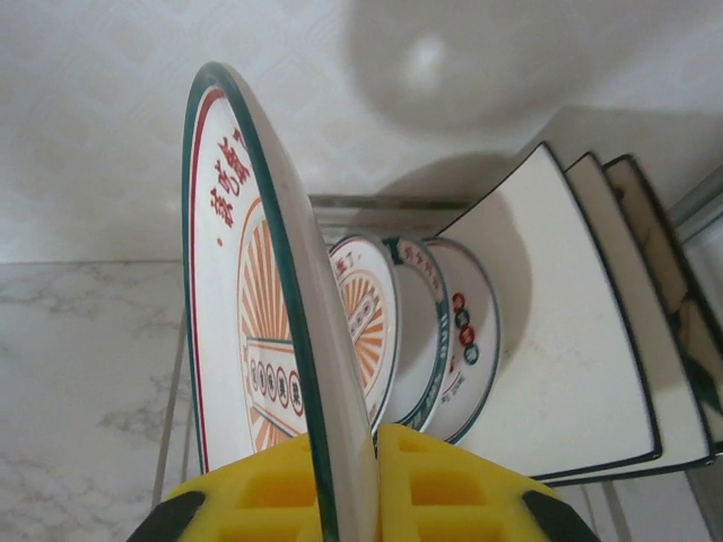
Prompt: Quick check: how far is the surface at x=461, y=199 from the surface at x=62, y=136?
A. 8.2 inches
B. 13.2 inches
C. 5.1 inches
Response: B

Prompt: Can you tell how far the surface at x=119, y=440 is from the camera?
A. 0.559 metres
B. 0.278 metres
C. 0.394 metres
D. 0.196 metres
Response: C

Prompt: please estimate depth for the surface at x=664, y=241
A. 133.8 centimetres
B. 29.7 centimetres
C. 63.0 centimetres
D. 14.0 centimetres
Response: B

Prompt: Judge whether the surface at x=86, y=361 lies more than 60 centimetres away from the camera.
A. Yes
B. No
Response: B

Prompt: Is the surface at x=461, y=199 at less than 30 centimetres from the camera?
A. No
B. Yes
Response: A

